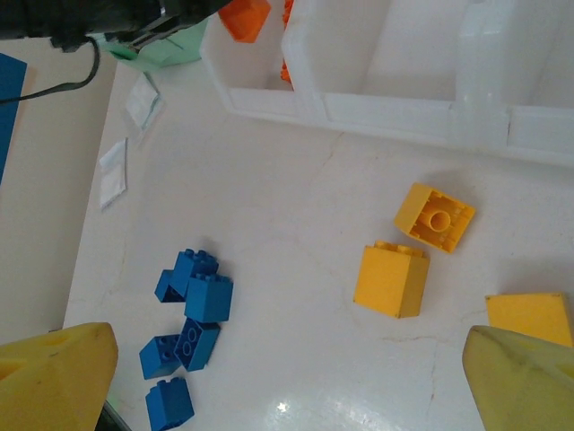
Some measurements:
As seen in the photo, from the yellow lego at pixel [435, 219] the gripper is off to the left.
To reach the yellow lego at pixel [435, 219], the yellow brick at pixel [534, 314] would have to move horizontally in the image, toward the left.
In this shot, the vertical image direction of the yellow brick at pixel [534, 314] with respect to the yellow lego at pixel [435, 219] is down.
